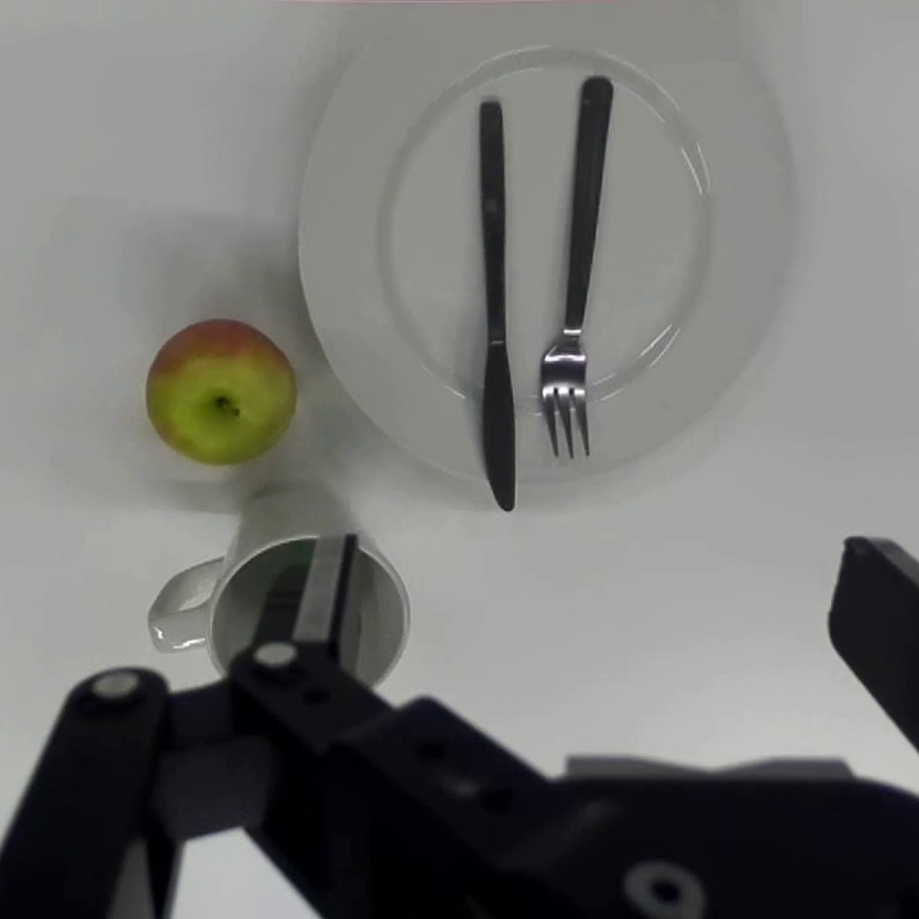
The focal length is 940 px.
Q1. Set the gripper width for the apple at [222, 392]: how wide is it? [centimetres]
A1. 6.4

Q2. From this vantage point, how far off is the apple at [222, 392]? [centimetres]
A2. 39.8

